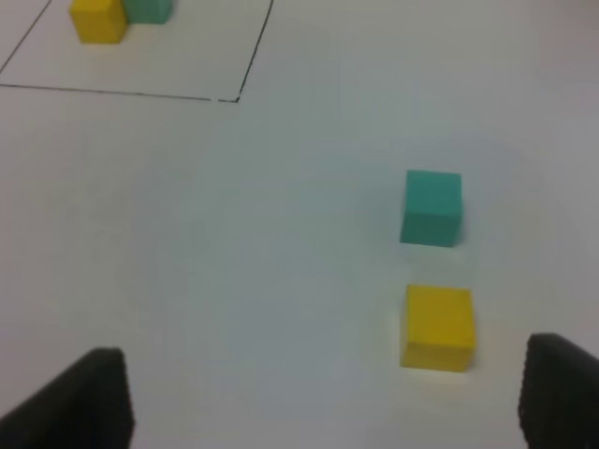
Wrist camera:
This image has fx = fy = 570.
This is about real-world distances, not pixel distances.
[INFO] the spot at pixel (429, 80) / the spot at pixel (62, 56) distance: 0.369 meters.
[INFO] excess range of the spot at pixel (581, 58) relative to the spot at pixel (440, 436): 0.221 meters.
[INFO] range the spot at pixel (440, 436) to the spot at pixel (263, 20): 0.461 meters.
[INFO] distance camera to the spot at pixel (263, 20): 0.618 meters.
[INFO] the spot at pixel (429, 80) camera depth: 0.547 meters.
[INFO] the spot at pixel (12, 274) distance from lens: 0.421 meters.
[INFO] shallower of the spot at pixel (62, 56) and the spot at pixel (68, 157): The spot at pixel (68, 157).
